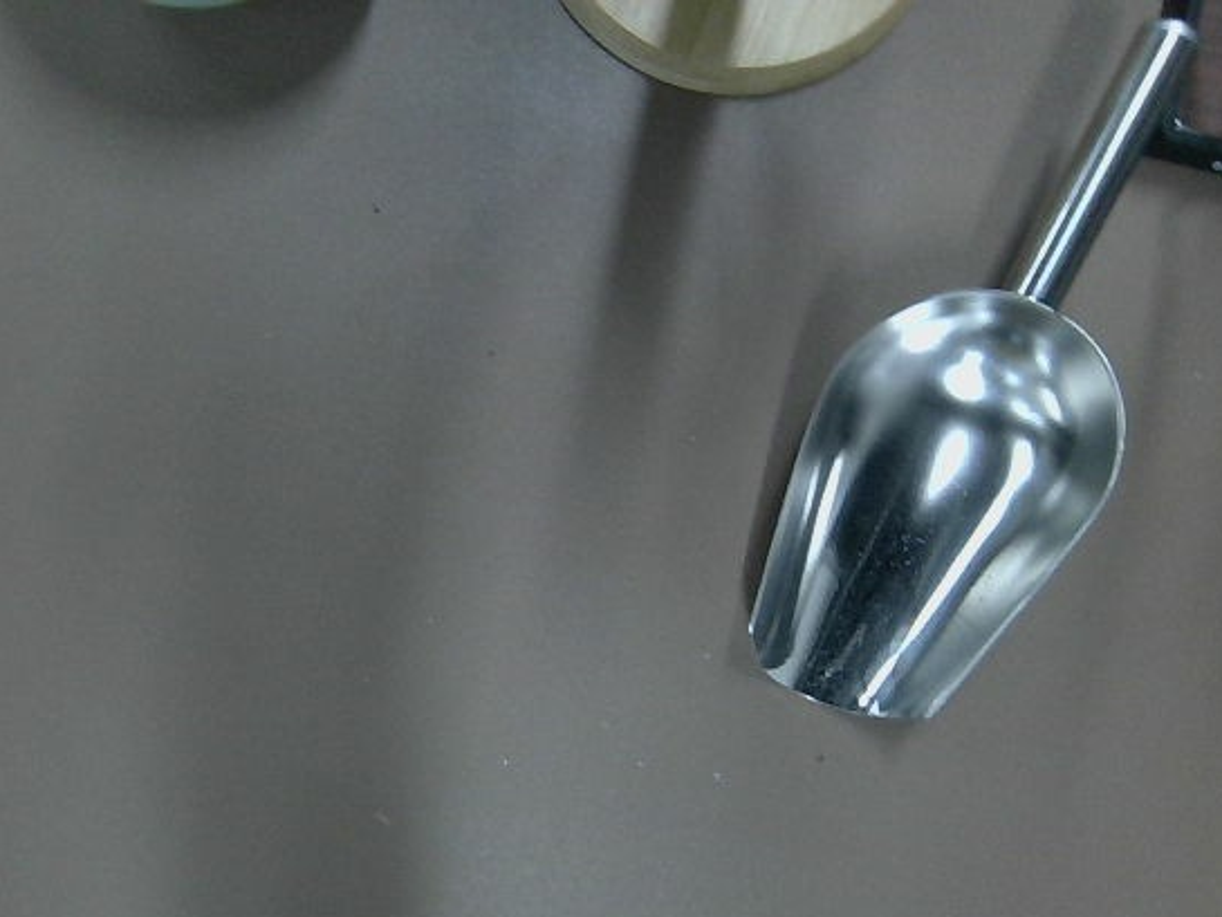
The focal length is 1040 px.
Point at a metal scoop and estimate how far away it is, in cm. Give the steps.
Pixel: (960, 454)
Opposite edges: (921, 305), (1117, 458)
Size in the image = √((1117 − 921)² + (458 − 305)²) = 249 px
True size ≈ 8.1 cm
Distance from the camera = focal length × true size / size in the image = 1040 × 8.1 / 249 = 33.8 cm
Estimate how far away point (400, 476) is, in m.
0.367
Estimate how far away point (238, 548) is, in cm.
36.6
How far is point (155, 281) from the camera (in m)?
0.365
